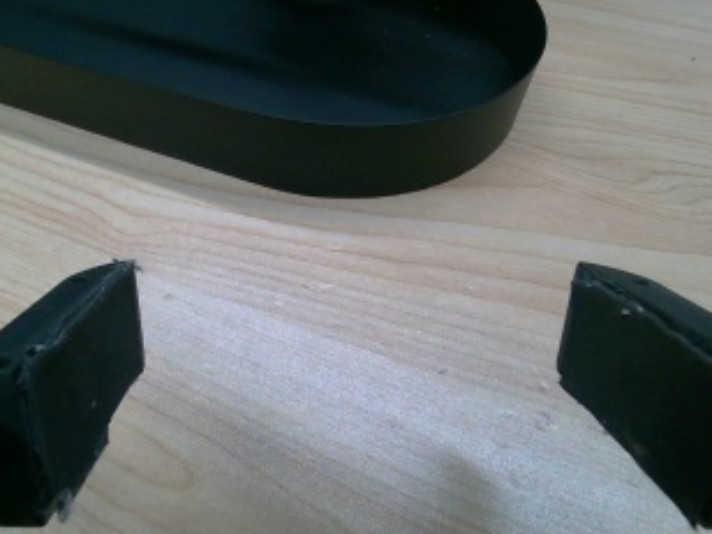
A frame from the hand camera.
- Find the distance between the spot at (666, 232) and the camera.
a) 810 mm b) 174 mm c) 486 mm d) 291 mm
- b
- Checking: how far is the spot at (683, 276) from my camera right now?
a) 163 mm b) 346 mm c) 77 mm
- a
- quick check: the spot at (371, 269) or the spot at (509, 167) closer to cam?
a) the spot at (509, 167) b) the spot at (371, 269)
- b
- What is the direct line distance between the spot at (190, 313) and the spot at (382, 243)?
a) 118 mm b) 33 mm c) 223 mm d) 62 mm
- d
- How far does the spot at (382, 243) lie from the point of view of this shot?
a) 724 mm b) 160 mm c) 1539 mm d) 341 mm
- b
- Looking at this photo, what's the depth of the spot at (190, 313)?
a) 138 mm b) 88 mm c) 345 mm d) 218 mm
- a
